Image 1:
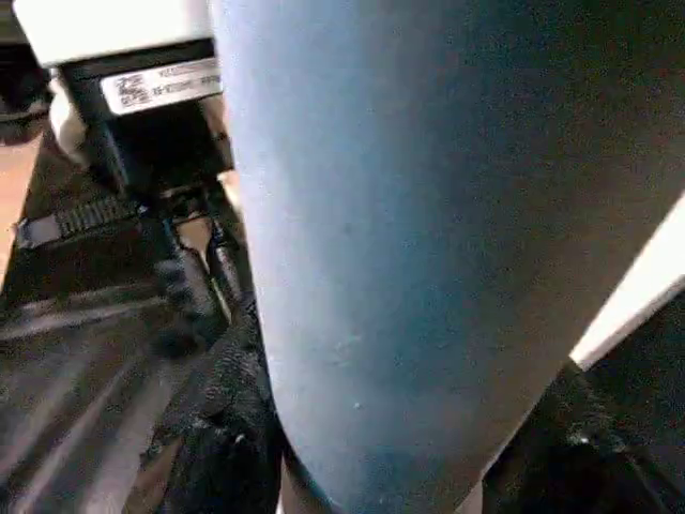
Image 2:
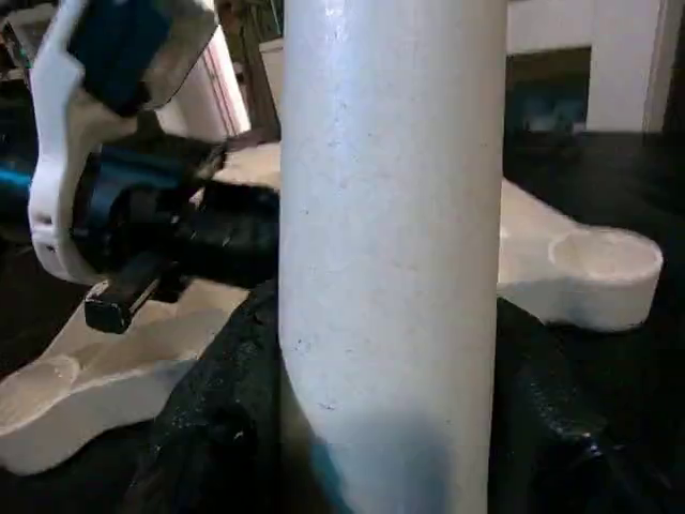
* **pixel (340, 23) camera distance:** 66 mm.
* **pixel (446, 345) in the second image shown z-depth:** 68 mm.
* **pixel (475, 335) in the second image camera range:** 72 mm.
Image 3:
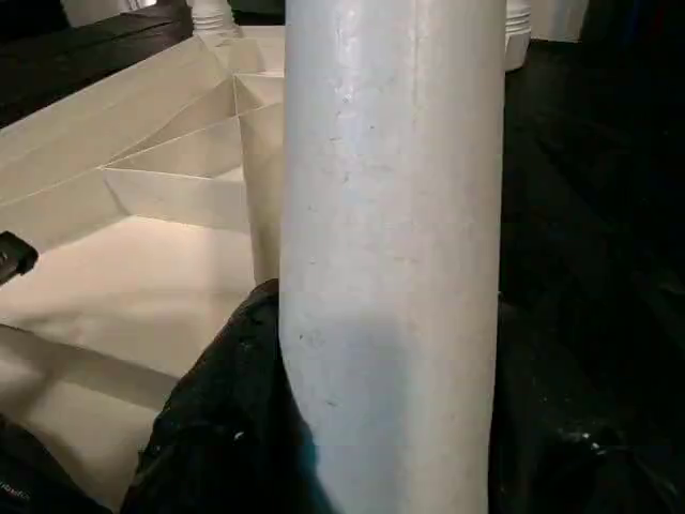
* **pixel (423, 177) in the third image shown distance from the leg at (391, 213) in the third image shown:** 8 mm.
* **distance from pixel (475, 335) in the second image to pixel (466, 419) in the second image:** 14 mm.
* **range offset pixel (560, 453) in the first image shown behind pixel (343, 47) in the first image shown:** 34 mm.
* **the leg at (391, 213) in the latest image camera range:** 67 mm.
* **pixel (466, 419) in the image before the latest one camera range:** 71 mm.
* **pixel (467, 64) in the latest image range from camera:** 68 mm.
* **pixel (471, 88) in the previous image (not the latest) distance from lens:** 67 mm.
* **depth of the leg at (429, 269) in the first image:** 47 mm.
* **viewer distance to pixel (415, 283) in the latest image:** 67 mm.
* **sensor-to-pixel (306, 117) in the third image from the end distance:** 41 mm.
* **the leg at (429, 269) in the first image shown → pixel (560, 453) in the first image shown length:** 48 mm.
